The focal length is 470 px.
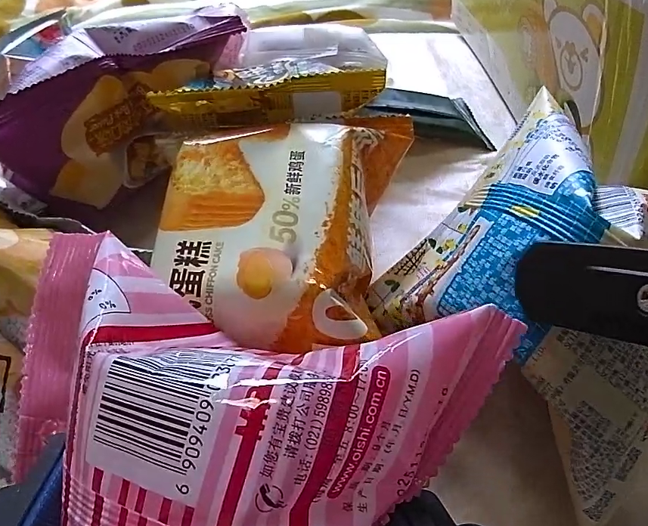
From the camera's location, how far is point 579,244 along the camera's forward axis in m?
0.10

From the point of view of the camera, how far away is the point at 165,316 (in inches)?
4.00

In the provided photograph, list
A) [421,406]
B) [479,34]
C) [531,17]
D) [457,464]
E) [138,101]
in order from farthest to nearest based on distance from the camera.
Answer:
[479,34], [531,17], [138,101], [457,464], [421,406]

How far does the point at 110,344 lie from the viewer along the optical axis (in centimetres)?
8.6

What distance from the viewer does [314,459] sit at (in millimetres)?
74

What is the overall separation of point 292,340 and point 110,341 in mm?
49

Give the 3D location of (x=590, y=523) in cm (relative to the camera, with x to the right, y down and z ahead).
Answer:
(9.0, 7.5, 11.2)

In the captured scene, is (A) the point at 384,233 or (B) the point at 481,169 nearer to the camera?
(A) the point at 384,233

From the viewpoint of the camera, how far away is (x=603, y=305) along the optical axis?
0.09 meters

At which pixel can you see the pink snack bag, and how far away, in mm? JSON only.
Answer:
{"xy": [234, 467], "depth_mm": 70}

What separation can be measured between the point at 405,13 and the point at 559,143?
83.4cm

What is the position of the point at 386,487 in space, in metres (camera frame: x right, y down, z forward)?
(0.013, 0.041, 0.079)

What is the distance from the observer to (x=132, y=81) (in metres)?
0.17

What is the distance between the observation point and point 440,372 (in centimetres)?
8.3

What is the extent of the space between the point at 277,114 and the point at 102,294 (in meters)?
0.10

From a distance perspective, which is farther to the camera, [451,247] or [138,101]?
[138,101]

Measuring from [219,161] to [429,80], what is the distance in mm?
204

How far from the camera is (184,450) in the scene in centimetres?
7.1
